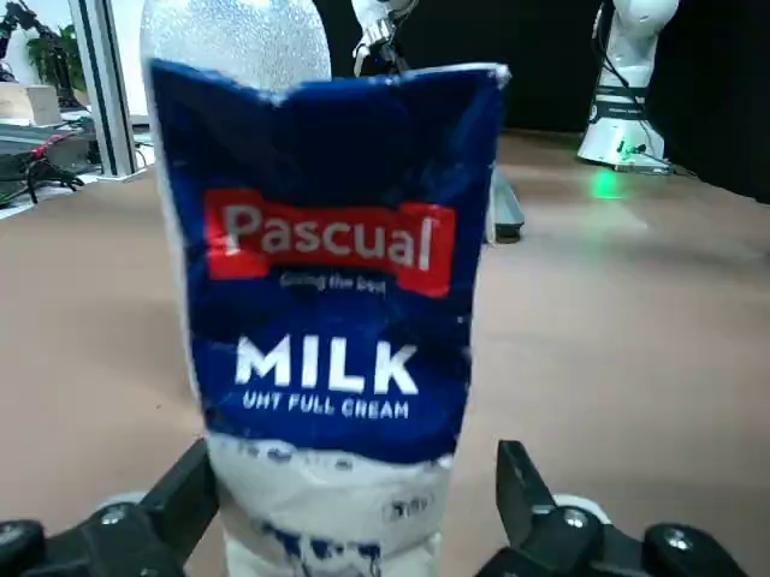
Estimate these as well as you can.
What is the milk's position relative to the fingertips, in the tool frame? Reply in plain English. Estimate: 0.002 meters to the left, 0.055 meters up and 0.045 meters back.
